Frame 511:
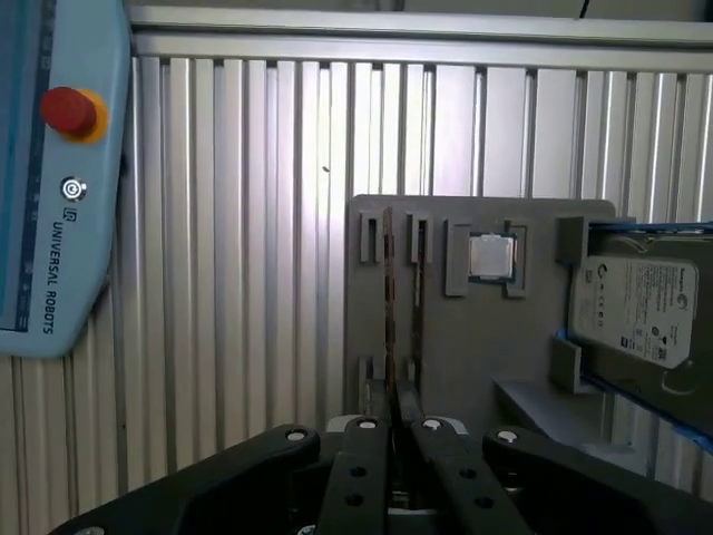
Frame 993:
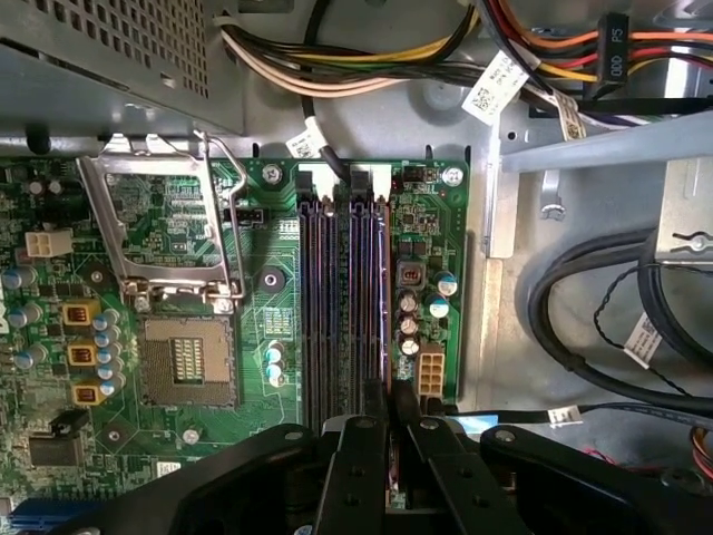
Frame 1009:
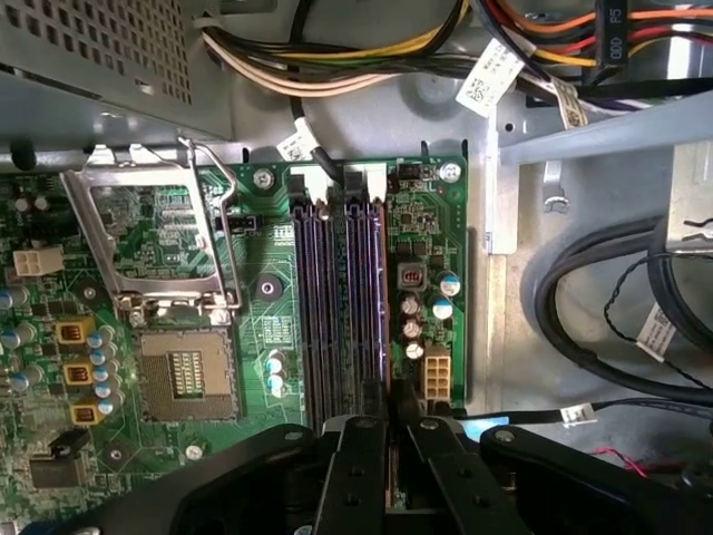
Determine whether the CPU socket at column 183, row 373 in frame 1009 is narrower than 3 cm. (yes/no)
No.
